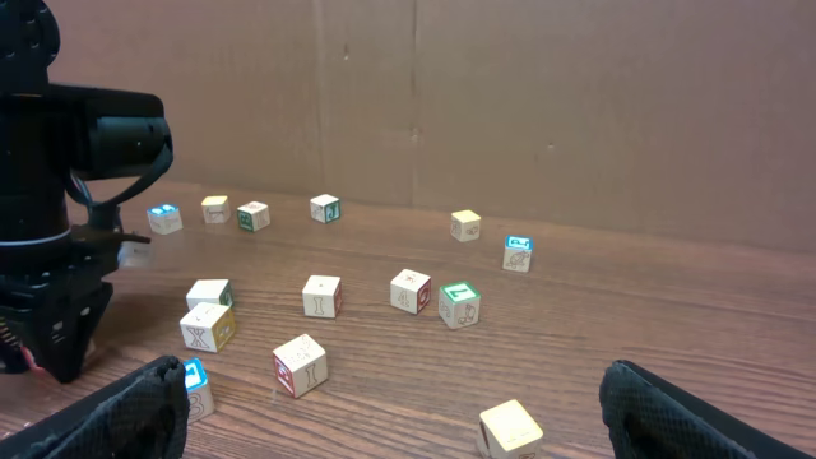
What 3D move in camera directions (left/right, up/down, forward/back) takes the white cube at <301, 367> to the position of the pale yellow cube at <508, 435>? No need to be exact.
Answer: Right 140 millimeters, down 23 millimeters, back 54 millimeters
At a 74 millimeters opening, is the white cube at <301, 367> too wide for the gripper fingers?
Answer: No
